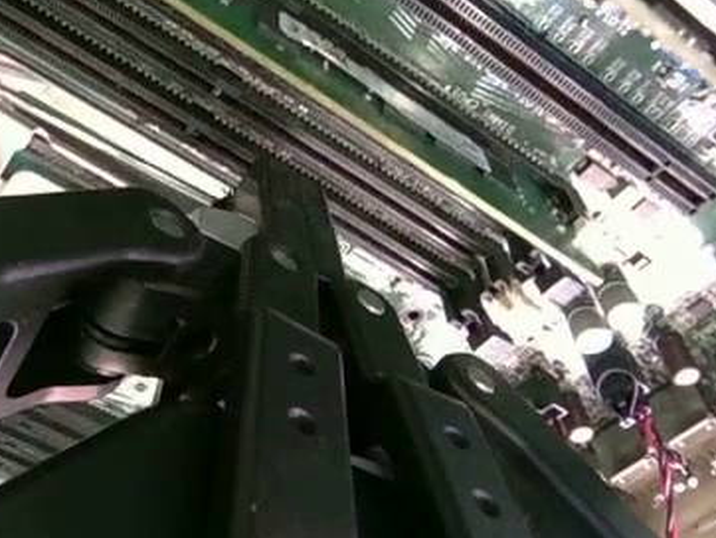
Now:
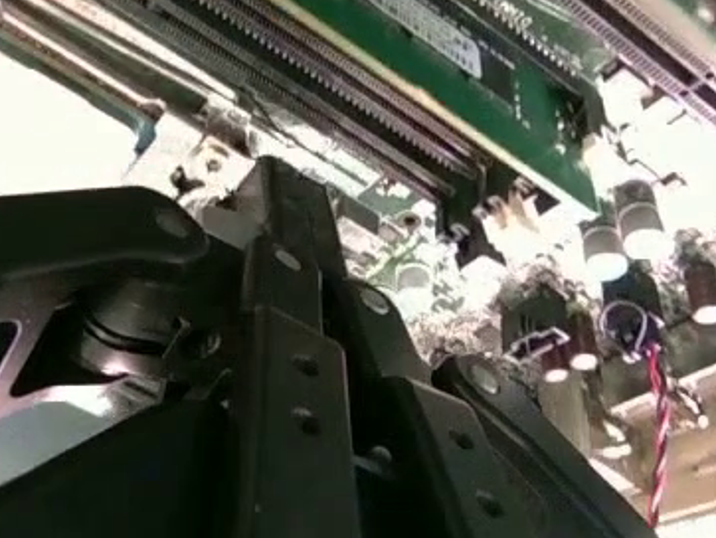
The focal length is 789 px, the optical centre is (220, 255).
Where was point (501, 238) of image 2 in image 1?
[506, 319]
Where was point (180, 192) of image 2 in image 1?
hidden
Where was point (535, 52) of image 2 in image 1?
[520, 154]
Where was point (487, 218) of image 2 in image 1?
[492, 302]
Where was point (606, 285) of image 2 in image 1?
[594, 359]
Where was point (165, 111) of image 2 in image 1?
hidden
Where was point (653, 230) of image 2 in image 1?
[631, 303]
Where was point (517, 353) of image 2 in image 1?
hidden
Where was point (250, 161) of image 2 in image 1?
hidden
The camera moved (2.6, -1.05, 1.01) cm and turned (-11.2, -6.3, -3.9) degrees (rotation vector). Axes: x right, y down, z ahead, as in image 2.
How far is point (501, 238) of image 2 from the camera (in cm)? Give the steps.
Same point in image 1: (506, 319)
Lens distortion: small
With the camera's turn undone = (506, 319) rotated by (11.2, 6.3, 3.9) degrees = (609, 187)
Disparity in x = 609 - 501 = 108 px
Pixels from centre = 609 - 220 = 389 px
Depth = (focal length * move right - pixels from centre * move ahead) / disparity = (789 * 2.6 - 389 * 1.01) / 108 = (2051.4 - 392.89) / 108 = 1658.51 / 108 = 15.4 cm
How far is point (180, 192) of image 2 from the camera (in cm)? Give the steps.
Same point in image 1: hidden, so can't triangulate
Depth by eye ≈ 17.4 cm
